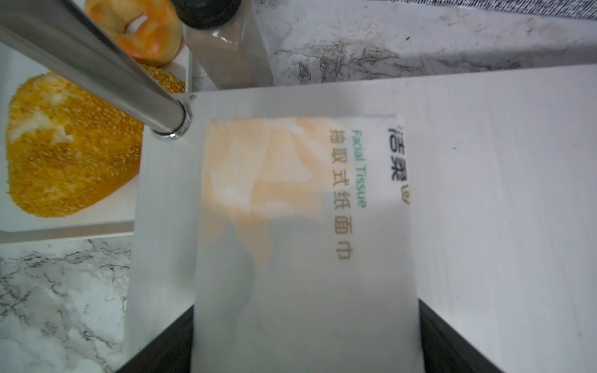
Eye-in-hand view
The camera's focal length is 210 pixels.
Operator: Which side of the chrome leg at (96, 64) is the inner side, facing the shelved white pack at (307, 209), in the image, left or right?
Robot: Right.
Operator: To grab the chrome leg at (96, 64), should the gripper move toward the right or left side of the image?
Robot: Left.
